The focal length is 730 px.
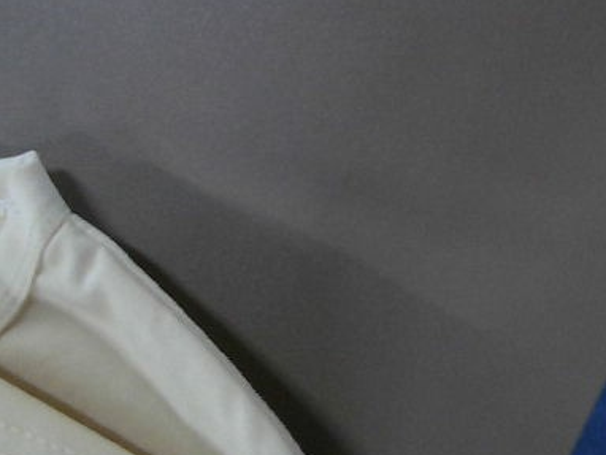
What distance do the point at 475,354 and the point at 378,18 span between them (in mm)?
87

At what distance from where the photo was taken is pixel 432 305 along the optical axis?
0.19 meters

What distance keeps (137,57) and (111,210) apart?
42mm

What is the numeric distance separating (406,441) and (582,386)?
0.145 ft

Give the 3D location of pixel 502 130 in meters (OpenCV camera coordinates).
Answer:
(0.049, -0.024, 0.182)

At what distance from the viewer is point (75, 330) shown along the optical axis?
0.634 ft

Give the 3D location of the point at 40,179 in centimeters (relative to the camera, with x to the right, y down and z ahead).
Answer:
(-7.1, -1.3, 19.4)

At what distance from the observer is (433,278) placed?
18.6 cm

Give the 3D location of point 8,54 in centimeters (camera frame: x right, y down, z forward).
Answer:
(-8.2, -4.8, 19.6)

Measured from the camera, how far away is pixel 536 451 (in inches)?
7.33

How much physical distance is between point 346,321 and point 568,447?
0.198ft

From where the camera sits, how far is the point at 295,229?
0.19 meters

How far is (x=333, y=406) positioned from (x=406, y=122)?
0.244 feet

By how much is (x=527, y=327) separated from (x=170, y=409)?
0.09m

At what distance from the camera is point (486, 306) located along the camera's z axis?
18.5 centimetres

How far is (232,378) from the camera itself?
17.6 centimetres

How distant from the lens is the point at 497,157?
183 millimetres

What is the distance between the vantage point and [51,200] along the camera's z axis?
0.636 ft
